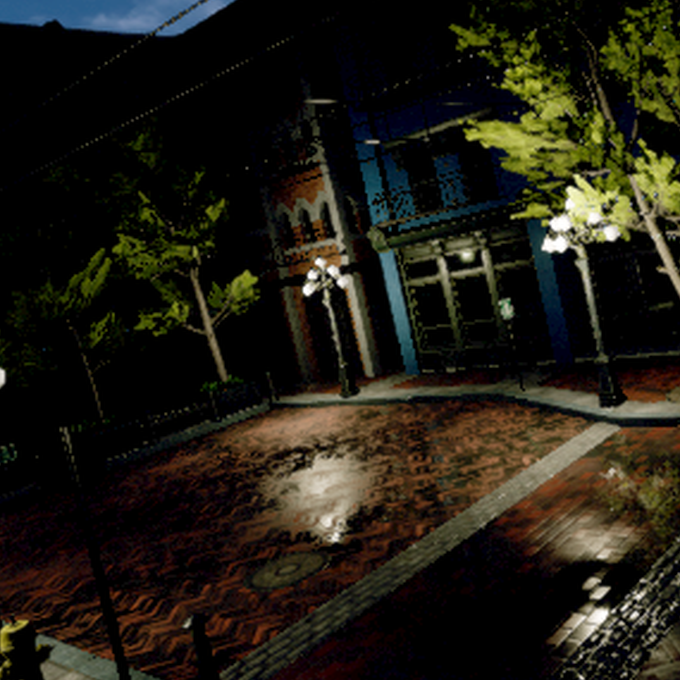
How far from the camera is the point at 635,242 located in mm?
16785

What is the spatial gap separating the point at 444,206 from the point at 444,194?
12.3 inches

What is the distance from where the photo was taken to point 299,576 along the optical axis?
9.56m

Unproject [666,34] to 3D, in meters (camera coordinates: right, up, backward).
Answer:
(4.66, 4.38, -10.03)

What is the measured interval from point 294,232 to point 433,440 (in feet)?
38.8

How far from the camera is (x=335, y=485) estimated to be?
13029 millimetres

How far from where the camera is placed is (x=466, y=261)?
19.5 meters

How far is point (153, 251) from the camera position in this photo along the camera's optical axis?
20.5 metres

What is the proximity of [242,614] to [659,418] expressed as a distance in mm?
6709

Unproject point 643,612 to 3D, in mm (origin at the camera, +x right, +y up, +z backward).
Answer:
(2654, -2376, -6496)

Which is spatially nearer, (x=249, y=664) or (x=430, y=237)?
(x=249, y=664)

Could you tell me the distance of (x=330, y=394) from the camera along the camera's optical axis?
70.3 feet

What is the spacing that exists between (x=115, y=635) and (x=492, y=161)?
1395cm

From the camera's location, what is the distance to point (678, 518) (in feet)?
26.5

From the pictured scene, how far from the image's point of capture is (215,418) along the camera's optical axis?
21.4 metres

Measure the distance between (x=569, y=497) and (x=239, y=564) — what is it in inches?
172

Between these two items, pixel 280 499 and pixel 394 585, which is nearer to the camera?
pixel 394 585

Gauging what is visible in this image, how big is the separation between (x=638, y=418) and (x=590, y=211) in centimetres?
353

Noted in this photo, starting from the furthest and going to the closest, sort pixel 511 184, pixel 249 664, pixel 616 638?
1. pixel 511 184
2. pixel 249 664
3. pixel 616 638

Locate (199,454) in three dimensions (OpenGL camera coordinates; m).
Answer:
(-3.05, -2.55, -18.49)

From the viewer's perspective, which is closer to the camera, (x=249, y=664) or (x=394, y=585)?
(x=249, y=664)

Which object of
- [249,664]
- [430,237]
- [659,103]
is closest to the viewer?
[249,664]

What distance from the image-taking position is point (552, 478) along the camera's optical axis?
1046cm
